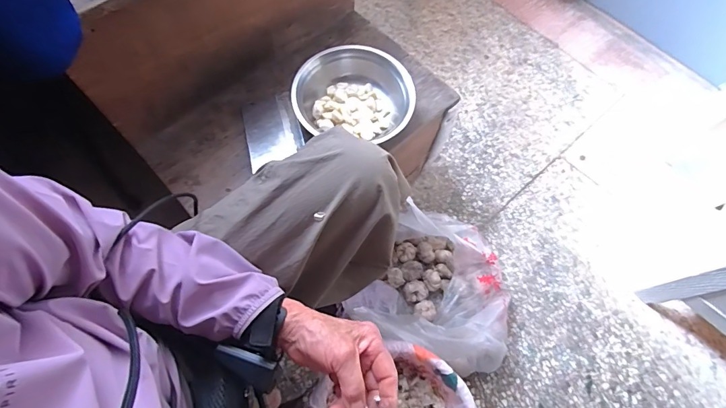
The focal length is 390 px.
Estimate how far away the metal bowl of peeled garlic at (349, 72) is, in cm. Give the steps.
Edges: (290, 94), (416, 94)
Physical size ≈ 22.0 cm
Size in pixels = 416 − 290 = 126 px
Depth = focal length × physical size / size in pixels = 390 × 22.0 / 126 = 68.1 cm
